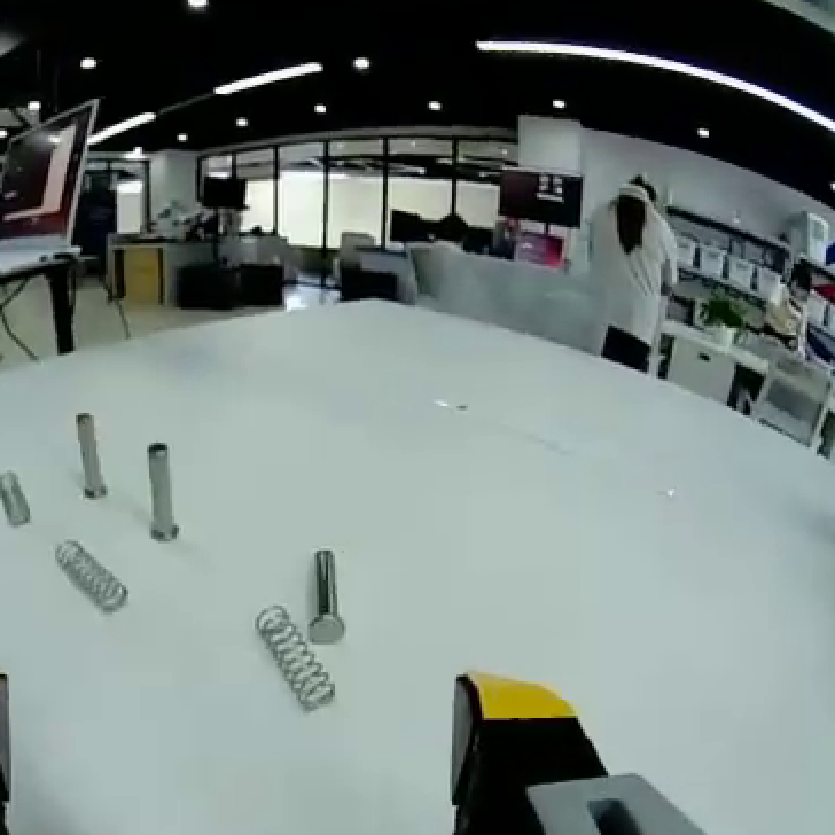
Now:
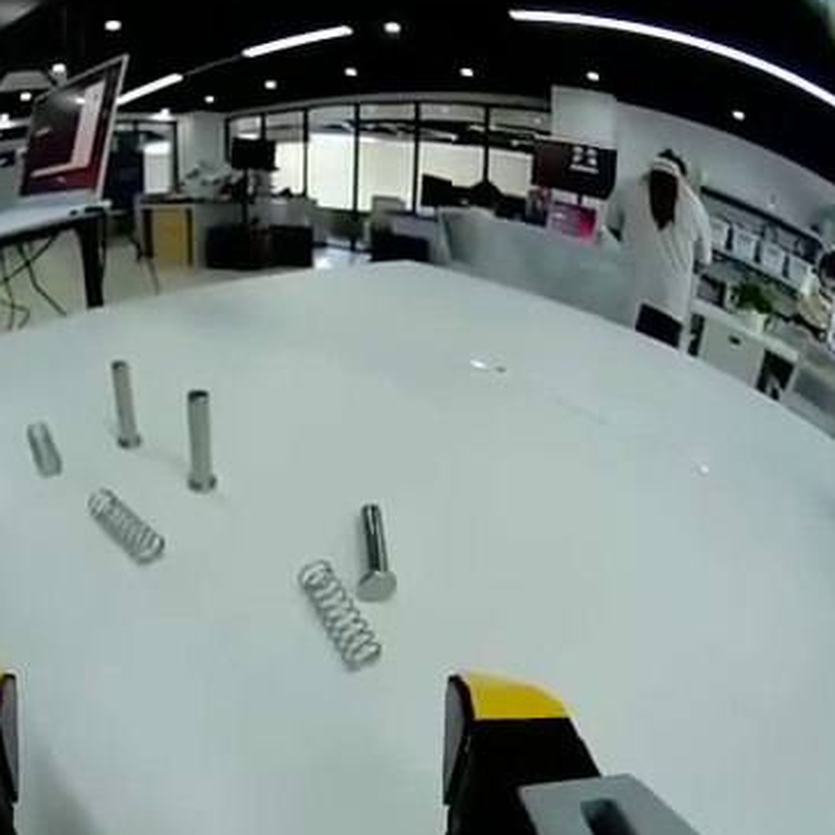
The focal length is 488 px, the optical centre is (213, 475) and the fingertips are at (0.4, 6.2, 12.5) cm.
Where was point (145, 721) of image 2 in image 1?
[111, 762]
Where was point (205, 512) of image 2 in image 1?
[167, 561]
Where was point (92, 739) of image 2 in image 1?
[63, 779]
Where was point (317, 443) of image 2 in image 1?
[278, 489]
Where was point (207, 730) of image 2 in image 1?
[169, 770]
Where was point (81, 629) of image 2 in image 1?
[49, 676]
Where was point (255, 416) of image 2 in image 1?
[219, 462]
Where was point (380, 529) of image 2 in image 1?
[331, 574]
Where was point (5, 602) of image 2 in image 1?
out of view
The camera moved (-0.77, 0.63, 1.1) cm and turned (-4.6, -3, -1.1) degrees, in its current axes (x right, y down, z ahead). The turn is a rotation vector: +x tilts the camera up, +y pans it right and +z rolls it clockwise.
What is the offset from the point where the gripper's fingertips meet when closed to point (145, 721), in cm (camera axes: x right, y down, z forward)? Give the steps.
In image 1: (111, 762)
Lens distortion: too large to triangulate
Depth ~ 16.3 cm
Right of the camera ~ -2.5 cm
Down from the camera ~ 9.1 cm
From the fingertips = (right, down, depth) - fingertips = (-2.5, 9.1, 16.3) - (0.4, 6.2, 12.5) = (-2.9, 2.9, 3.8) cm
Would the fingertips close on that exact spot? no
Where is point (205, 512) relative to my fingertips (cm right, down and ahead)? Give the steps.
In image 1: (167, 561)
Lens distortion: small
Without the rotation = (167, 561) rotated by (4.6, 3, 1.1) degrees = (192, 520)
Shift in x = 192 - 205 = -13 px
Pixels from centre = 192 - 213 = -21 px
Depth = (focal length * move right - pixels from centre * move ahead) / shift = (488 * (-0.77) - (-21) * 1.1) / (-13) = (-375.76 - (-23.1)) / (-13) = -352.66 / (-13) = 27.1 cm
Right of the camera = (x - centre x) * depth / focal length = (205 - 213) * 27.1 / 488 = -0.4 cm
Down from the camera = (y - centre y) * depth / focal length = (512 - 475) * 27.1 / 488 = 2.1 cm
From the fingertips = (right, down, depth) - fingertips = (-0.4, 2.1, 27.1) - (0.4, 6.2, 12.5) = (-0.8, -4.1, 14.6) cm
Would the fingertips close on that exact spot? no
